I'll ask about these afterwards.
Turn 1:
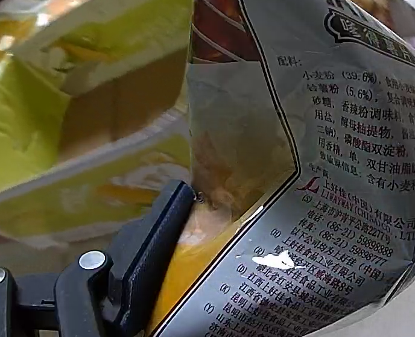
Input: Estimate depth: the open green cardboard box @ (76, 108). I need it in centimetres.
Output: around 53.7 centimetres
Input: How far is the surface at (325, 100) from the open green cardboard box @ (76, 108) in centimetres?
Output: around 52.3 centimetres
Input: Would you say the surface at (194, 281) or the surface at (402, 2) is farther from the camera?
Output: the surface at (402, 2)
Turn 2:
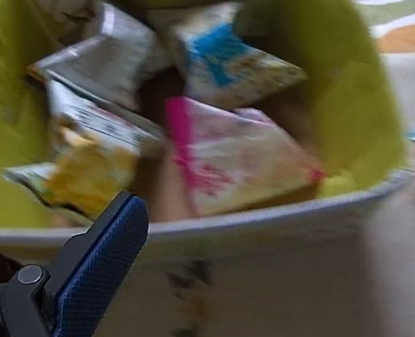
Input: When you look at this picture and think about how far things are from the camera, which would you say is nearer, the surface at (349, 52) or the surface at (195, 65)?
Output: the surface at (349, 52)
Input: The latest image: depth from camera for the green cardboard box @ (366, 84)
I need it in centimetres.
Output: around 24.8 centimetres
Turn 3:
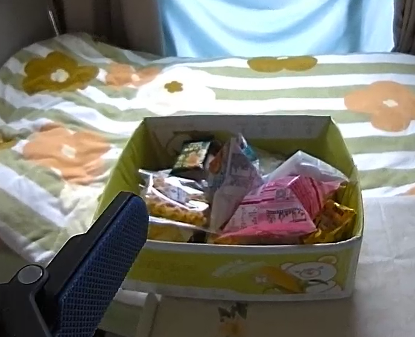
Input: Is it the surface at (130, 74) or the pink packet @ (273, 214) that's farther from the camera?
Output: the surface at (130, 74)
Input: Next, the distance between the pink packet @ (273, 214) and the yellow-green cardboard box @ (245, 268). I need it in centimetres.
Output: around 7.0 centimetres
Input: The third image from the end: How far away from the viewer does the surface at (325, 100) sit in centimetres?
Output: around 6.9 centimetres
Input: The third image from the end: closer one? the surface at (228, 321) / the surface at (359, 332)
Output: the surface at (228, 321)
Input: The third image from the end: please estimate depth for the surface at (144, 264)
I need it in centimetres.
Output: around 8.4 centimetres
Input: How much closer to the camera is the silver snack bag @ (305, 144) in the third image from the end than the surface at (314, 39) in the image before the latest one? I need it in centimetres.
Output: 24.2 centimetres
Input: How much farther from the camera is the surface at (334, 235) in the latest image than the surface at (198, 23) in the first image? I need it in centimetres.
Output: 32.7 centimetres
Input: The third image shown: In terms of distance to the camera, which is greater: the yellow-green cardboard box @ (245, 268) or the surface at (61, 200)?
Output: the surface at (61, 200)
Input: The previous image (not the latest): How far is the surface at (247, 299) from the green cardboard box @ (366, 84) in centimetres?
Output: around 19.8 centimetres
